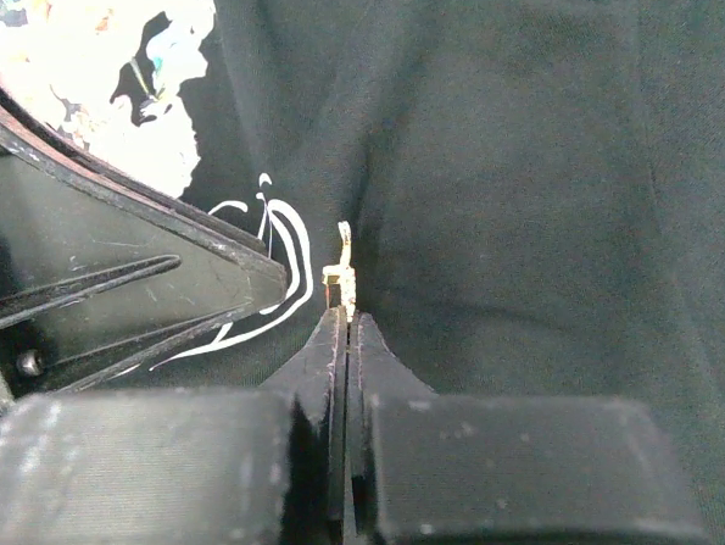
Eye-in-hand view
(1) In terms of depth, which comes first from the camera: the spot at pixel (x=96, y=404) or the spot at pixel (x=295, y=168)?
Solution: The spot at pixel (x=96, y=404).
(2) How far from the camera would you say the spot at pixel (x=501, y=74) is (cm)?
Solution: 16.5cm.
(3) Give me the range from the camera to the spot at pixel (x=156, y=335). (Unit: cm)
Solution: 14.0cm.
